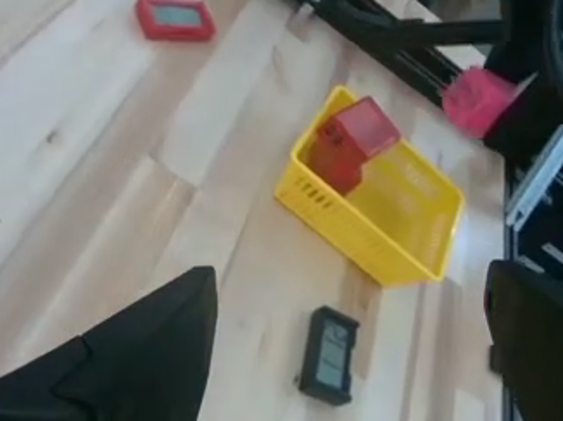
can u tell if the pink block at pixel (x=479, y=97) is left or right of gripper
right
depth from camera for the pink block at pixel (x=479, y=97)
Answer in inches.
~13.6 inches
